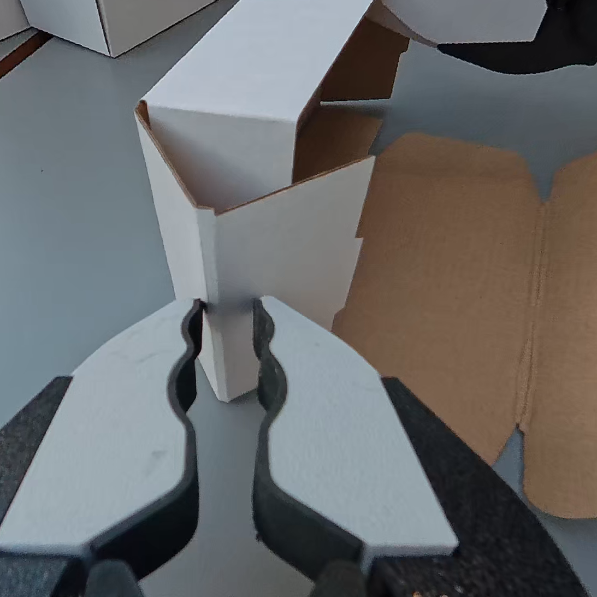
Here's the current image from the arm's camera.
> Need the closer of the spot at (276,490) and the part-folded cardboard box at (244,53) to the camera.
The closer one is the spot at (276,490).
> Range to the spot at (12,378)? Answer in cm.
It's about 18.2 cm away.
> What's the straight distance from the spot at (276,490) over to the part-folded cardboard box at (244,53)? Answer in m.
Close to 0.136 m.
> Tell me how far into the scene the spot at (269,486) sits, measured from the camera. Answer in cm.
Somewhere near 6.8 cm.
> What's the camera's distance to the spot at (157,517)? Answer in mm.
Roughly 62 mm.
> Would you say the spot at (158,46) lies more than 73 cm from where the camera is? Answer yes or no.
no
